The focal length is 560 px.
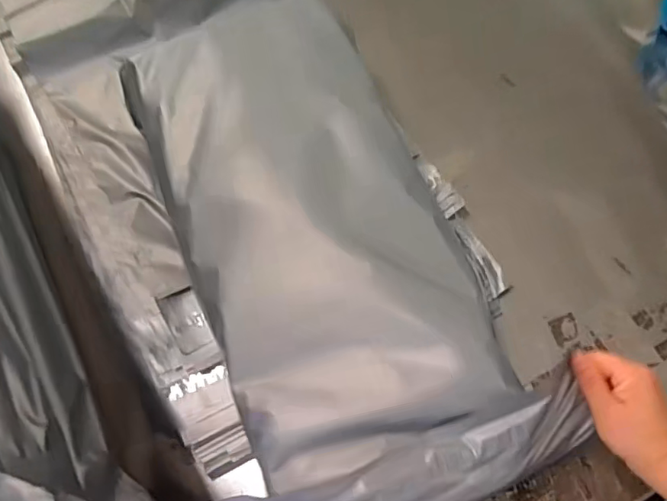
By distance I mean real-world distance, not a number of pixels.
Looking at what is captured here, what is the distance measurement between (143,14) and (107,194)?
0.245 meters

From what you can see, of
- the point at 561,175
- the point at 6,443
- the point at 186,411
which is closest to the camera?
the point at 6,443

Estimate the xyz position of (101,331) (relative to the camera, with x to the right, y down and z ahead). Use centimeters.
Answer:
(-27.2, 9.7, 68.5)

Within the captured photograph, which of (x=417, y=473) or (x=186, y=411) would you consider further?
(x=186, y=411)

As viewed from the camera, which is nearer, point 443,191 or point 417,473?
point 417,473

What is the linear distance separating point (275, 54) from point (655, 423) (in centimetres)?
49.5

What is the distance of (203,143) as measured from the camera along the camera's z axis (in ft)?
1.889

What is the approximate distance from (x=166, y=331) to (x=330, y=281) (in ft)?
0.767

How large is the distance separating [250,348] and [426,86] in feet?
1.394

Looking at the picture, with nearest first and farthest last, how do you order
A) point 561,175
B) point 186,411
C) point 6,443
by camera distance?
1. point 6,443
2. point 186,411
3. point 561,175

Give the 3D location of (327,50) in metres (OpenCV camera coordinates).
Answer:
(-0.004, -0.204, 0.597)

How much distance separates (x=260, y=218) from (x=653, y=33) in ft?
1.924

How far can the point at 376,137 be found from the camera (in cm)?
55.4

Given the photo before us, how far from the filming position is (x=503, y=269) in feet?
2.003

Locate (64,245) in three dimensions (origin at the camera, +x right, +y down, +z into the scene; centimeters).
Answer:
(-32.8, -0.4, 72.8)

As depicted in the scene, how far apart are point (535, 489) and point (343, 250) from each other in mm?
304

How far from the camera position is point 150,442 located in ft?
2.072

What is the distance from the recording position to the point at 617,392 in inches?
16.91

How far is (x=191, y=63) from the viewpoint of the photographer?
62.7 centimetres

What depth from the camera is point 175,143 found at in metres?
0.585

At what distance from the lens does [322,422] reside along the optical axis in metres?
0.445

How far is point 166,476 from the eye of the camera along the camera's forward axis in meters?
0.627
